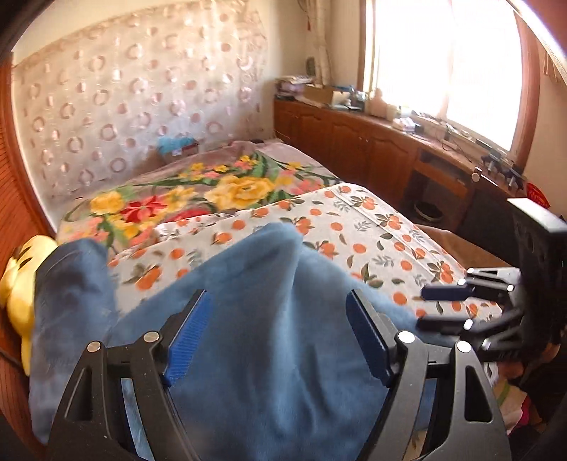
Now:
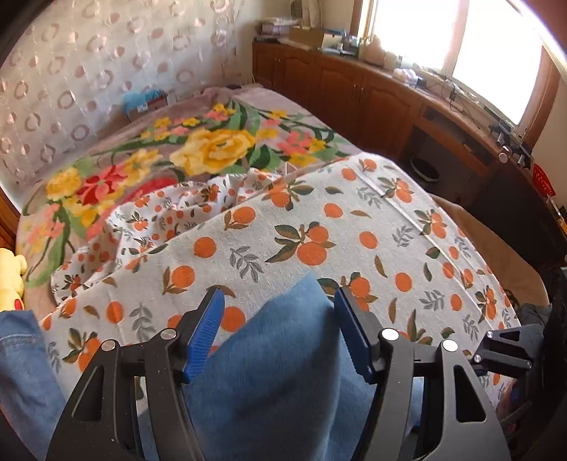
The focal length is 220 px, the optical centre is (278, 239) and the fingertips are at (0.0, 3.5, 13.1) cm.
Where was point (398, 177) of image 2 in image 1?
[367, 196]
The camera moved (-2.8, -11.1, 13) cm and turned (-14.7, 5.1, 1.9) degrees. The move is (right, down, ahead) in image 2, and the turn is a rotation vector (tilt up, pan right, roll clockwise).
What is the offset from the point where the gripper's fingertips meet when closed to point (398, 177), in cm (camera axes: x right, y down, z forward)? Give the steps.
In image 1: (367, 196)
Lens distortion: too large to triangulate
Depth by eye ≈ 26.8 cm
Right of the camera ≈ 17.0 cm
Down from the camera ≈ -8.7 cm
Offset = (right, down, depth) - fingertips = (17.0, -8.7, 26.8) - (0.0, 3.5, 13.1) = (17.0, -12.2, 13.7) cm
Would the fingertips close on that exact spot? no
